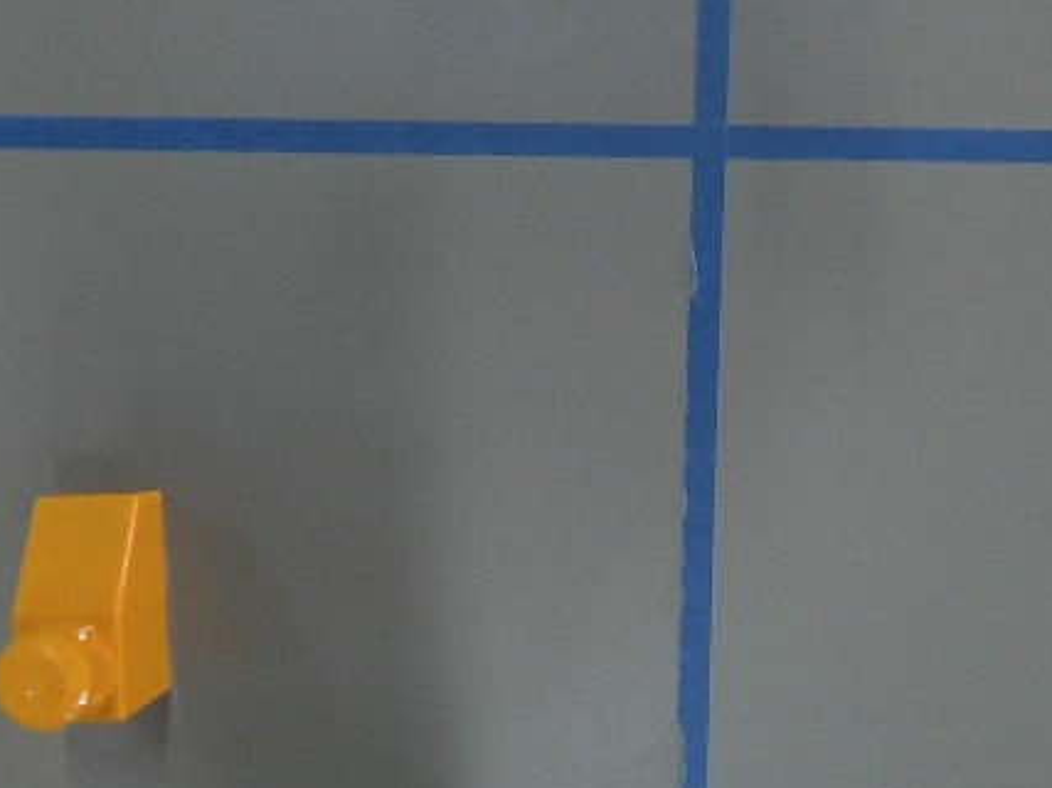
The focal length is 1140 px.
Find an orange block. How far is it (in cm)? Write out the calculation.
Position in the image: (84, 658)
Edge pixels: (13, 613), (166, 608)
Span in the image = sqrt((166 - 13)^2 + (613 - 608)^2) = 153 px
Actual span: about 4.3 cm
Distance from the camera = focal length * actual span / span in the image = 1140 * 4.3 / 153 = 32.0 cm
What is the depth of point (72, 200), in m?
0.35
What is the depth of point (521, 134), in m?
0.34
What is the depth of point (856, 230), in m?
0.34
